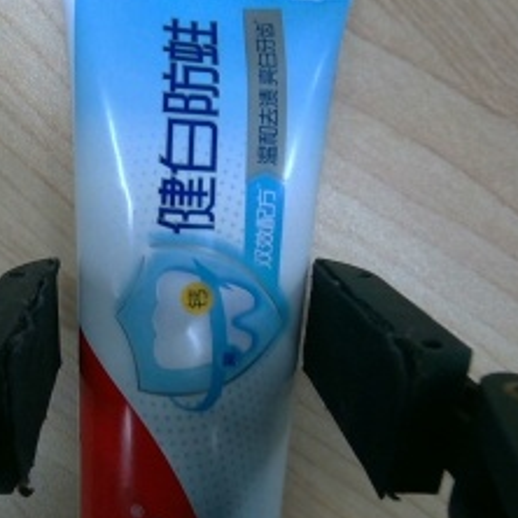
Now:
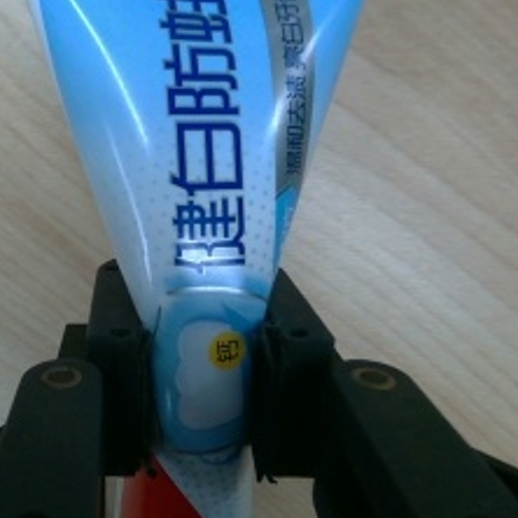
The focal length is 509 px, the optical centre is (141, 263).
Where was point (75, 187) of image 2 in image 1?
hidden
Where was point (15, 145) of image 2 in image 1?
[45, 196]
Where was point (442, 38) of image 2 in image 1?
out of view
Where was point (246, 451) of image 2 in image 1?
on the gripper
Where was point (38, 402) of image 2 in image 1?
on the gripper
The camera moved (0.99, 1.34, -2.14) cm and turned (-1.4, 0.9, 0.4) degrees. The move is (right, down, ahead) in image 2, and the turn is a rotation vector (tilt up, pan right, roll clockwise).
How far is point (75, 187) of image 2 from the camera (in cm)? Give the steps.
Same point in image 1: hidden, so can't triangulate
Depth by eye ≈ 13.4 cm
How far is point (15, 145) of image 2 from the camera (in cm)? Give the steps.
Same point in image 1: (45, 196)
Lens distortion: small
With the camera's turn undone = (45, 196) rotated by (1.4, -0.9, -0.4) degrees = (36, 184)
Shift in y = 184 − 145 = 39 px
Pixels from centre = 184 − 263 = -79 px
Depth = (focal length × move down − pixels from centre × move ahead) ÷ shift = (509 × 1.34 − (-79) × (-2.14)) ÷ 39 = (682.06 − 169.06) ÷ 39 = 513 ÷ 39 = 13.2 cm
